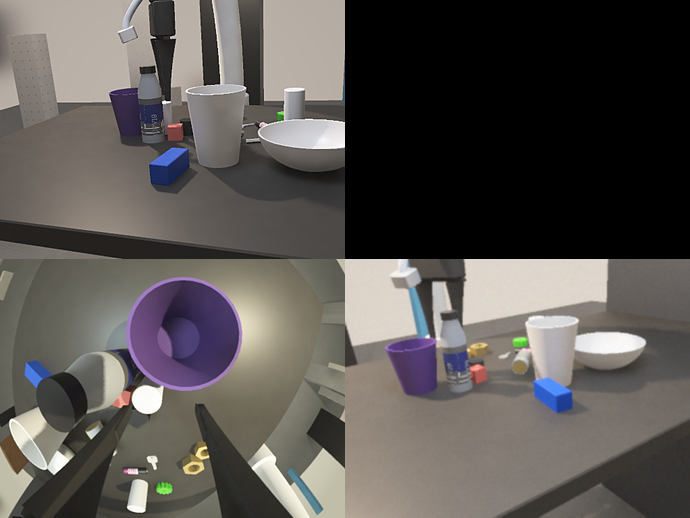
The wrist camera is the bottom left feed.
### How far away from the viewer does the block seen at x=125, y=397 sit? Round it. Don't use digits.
Seven inches

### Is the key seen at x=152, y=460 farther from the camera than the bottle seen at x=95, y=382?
Yes

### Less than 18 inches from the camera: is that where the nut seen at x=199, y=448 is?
Yes

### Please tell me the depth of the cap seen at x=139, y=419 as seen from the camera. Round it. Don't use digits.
Seven inches

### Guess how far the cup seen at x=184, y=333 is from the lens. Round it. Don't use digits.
Seven inches

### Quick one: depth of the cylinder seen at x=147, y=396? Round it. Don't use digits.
Five inches

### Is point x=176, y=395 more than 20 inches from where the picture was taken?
No

